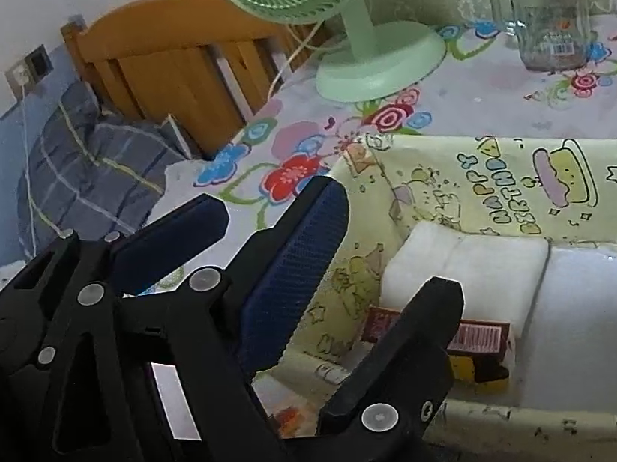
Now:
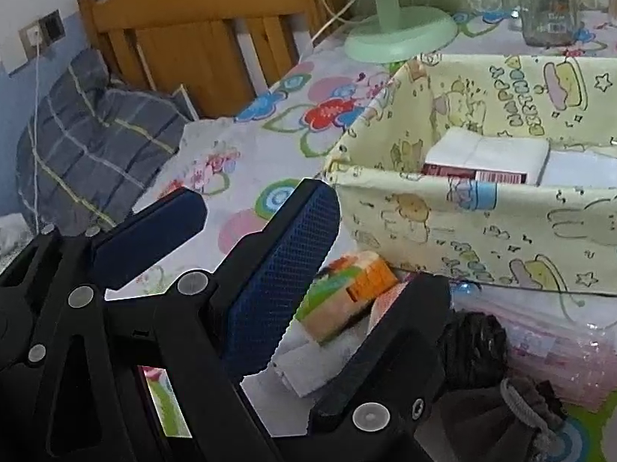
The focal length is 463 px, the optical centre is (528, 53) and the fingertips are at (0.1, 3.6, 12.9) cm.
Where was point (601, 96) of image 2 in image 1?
out of view
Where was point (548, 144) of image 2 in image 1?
[547, 243]
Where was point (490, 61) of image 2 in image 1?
[457, 146]
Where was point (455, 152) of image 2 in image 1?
[422, 266]
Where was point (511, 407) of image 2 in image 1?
out of view
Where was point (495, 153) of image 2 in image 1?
[474, 267]
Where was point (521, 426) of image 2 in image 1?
out of view
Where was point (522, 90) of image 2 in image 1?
[505, 183]
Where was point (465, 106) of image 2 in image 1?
[434, 199]
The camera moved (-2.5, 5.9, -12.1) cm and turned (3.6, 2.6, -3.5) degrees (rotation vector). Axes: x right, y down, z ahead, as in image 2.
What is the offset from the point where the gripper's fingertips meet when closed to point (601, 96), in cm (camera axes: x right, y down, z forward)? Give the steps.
In image 1: out of view, so can't triangulate
Estimated depth ≈ 36.2 cm
Right of the camera = (x − centre x) × depth / focal length = (601 − 528) × 36.2 / 463 = 5.7 cm
Down from the camera = (y − centre y) × depth / focal length = (96 − 53) × 36.2 / 463 = 3.4 cm
From the fingertips = (right, down, depth) − fingertips = (5.7, 3.4, 36.2) − (0.1, 3.6, 12.9) = (5.6, -0.2, 23.3) cm
Between the fingers? no
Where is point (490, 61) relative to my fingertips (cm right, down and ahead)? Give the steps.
In image 1: (457, 146)
Lens distortion: small
Corrected for the turn = (457, 146) rotated by (-3.6, -2.6, 3.5) degrees = (428, 172)
Shift in y = 172 − 61 = 111 px
Pixels from centre = 172 − 53 = 119 px
Depth = (focal length × move down − pixels from centre × move ahead) / shift = (463 × 5.9 − 119 × (-12.1)) / 111 = (2731.7 − (-1439.9)) / 111 = 4171.6 / 111 = 37.6 cm
Right of the camera = (x − centre x) × depth / focal length = (490 − 528) × 37.6 / 463 = -3.1 cm
Down from the camera = (y − centre y) × depth / focal length = (61 − 53) × 37.6 / 463 = 0.6 cm
From the fingertips = (right, down, depth) − fingertips = (-3.1, 0.6, 37.6) − (0.1, 3.6, 12.9) = (-3.2, -3.0, 24.7) cm
Between the fingers? no
